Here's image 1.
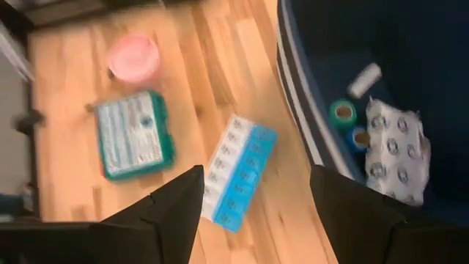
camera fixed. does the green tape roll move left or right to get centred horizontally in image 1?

Left.

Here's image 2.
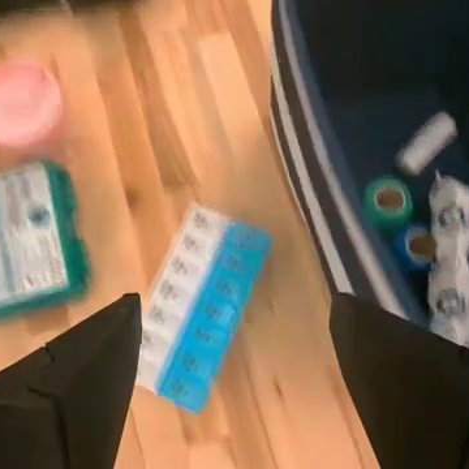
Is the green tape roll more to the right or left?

Right.

